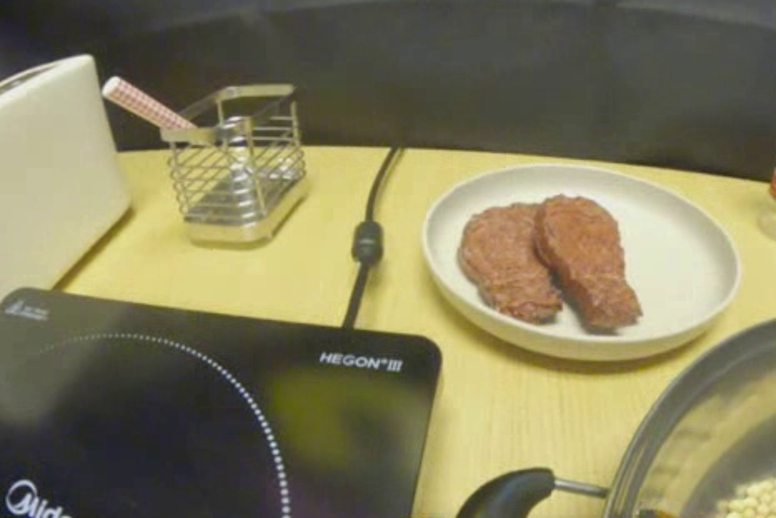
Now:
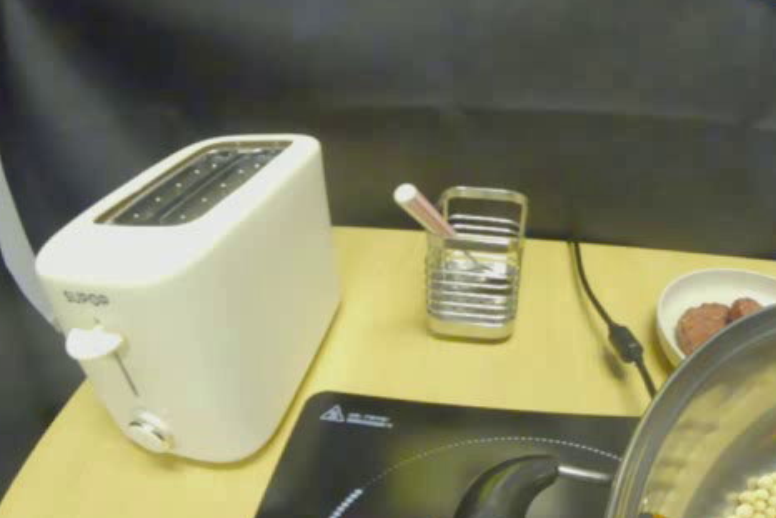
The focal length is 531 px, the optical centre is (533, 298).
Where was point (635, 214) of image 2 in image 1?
[475, 114]
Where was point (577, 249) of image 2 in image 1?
[399, 154]
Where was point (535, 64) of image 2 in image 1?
out of view
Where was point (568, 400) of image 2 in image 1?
[291, 316]
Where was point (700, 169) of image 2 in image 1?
[547, 58]
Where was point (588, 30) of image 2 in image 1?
out of view
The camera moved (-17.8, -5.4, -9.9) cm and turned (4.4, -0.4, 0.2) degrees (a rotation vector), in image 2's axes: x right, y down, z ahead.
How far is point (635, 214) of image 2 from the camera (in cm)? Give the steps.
In image 1: (475, 114)
Lens distortion: too large to triangulate
Depth by eye ≈ 61.4 cm
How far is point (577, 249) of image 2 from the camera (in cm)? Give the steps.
In image 1: (399, 154)
Lens distortion: too large to triangulate
Depth by eye ≈ 58.7 cm
